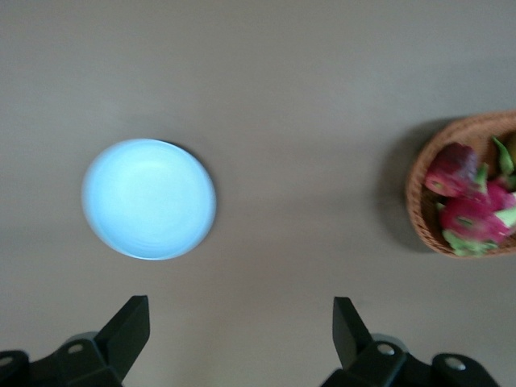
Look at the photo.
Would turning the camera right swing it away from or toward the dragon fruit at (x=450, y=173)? Toward
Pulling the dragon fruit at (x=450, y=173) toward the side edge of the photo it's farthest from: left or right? Left
